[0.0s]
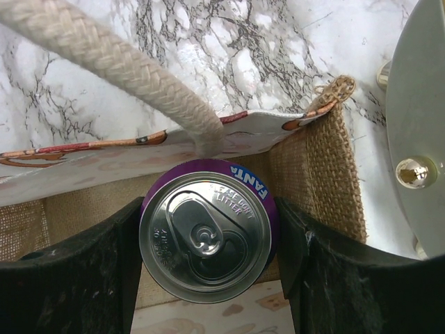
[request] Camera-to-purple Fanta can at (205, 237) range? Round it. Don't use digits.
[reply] Eleven centimetres.
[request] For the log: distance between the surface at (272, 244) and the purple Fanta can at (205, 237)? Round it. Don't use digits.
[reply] Three centimetres.
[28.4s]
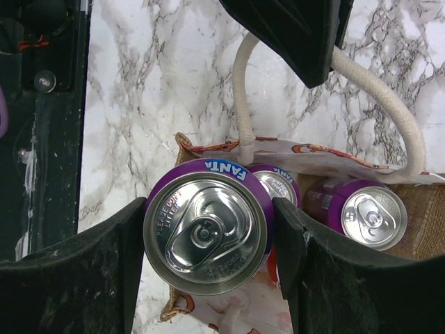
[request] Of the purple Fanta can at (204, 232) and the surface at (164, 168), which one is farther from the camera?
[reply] The surface at (164, 168).
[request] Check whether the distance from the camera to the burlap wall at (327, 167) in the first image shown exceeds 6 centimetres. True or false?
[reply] True.
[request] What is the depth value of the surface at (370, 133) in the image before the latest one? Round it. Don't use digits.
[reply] Twenty-four centimetres.
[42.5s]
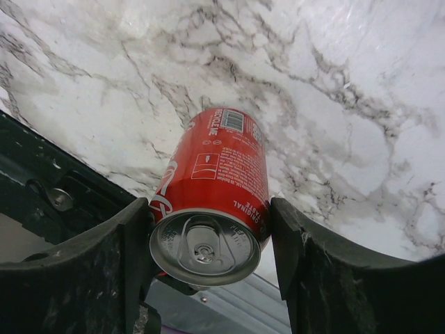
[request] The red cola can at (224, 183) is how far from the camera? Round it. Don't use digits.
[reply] Thirteen centimetres.
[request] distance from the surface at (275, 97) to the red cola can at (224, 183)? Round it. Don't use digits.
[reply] Eleven centimetres.
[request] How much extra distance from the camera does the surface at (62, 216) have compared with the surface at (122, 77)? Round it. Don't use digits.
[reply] Eight centimetres.
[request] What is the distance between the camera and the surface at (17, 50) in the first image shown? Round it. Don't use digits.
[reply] Twenty-five centimetres.
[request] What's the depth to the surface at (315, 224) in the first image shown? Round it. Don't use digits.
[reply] Ten centimetres.
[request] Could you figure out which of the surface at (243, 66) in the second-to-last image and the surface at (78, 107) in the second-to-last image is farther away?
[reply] The surface at (78, 107) in the second-to-last image.
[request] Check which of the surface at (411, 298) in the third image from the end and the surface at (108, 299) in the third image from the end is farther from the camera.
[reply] The surface at (108, 299) in the third image from the end.
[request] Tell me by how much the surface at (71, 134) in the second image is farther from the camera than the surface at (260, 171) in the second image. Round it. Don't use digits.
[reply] Thirteen centimetres.
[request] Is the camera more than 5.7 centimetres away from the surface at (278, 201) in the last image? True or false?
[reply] True.
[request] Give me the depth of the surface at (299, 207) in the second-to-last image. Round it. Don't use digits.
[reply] Twenty-four centimetres.
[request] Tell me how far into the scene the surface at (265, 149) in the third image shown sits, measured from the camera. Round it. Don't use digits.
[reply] Twenty-four centimetres.
